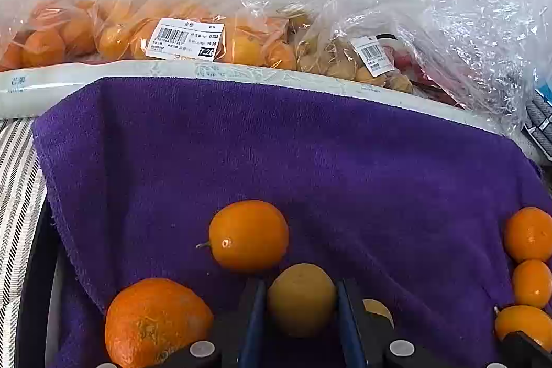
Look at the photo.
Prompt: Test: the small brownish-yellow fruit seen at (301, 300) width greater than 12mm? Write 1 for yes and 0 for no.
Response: 1

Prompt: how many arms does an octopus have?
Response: eight

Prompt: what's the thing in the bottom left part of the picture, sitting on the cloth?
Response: an orange citrus fruit

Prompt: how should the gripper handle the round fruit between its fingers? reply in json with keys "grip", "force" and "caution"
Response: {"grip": "hold it from both sides around the middle", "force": "gentle", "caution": "don't squeeze hard or it could bruise"}

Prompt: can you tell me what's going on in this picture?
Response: a gripper is around a round brownish-yellow fruit over a purple towel, with some orange fruits nearby and plastic bags of fruit along the top.

